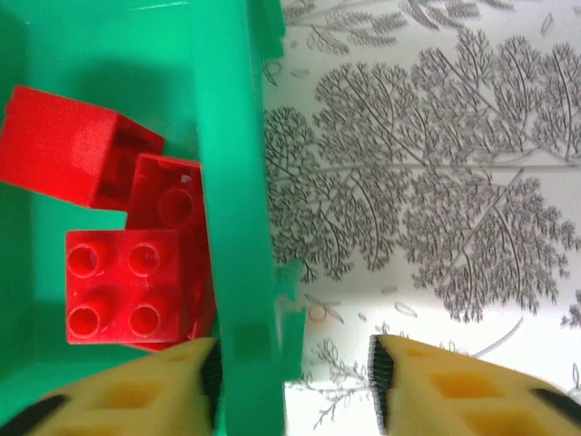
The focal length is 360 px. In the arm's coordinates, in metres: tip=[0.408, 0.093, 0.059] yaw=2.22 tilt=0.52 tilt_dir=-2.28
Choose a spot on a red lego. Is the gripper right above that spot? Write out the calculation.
Red lego: pixel (69, 150)
Going straight down, the gripper lands at: (297, 352)
Gap right in the image ~ -0.075 m
Gap up in the image ~ 0.060 m
Image right, in the arm's axes = (cos(yaw), sin(yaw)) = (cos(2.22), sin(2.22)) = (-0.605, 0.797)
Image up, in the arm's axes = (-sin(yaw), cos(yaw)) = (-0.797, -0.605)
Move = gap right * image right + gap up * image up = -0.075 * (-0.605, 0.797) + 0.060 * (-0.797, -0.605) = (-0.002, -0.096) m
New position = tip + move = (0.408, 0.093) + (-0.002, -0.096) = (0.406, -0.003) m
Length of the move = sqrt((-0.002)**2 + (-0.096)**2) = 0.096 m
Lined up (within 0.02 m)? 0.096 >= 0.02, so no
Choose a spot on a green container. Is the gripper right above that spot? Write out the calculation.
Green container: pixel (176, 65)
Going straight down, the gripper lands at: (297, 352)
Gap right in the image ~ -0.052 m
Gap up in the image ~ 0.101 m
Image right, in the arm's axes = (cos(yaw), sin(yaw)) = (cos(2.22), sin(2.22)) = (-0.605, 0.797)
Image up, in the arm's axes = (-sin(yaw), cos(yaw)) = (-0.797, -0.605)
Move = gap right * image right + gap up * image up = -0.052 * (-0.605, 0.797) + 0.101 * (-0.797, -0.605) = (-0.049, -0.103) m
New position = tip + move = (0.408, 0.093) + (-0.049, -0.103) = (0.359, -0.010) m
Length of the move = sqrt((-0.049)**2 + (-0.103)**2) = 0.114 m
Lined up (within 0.02 m)? 0.114 >= 0.02, so no
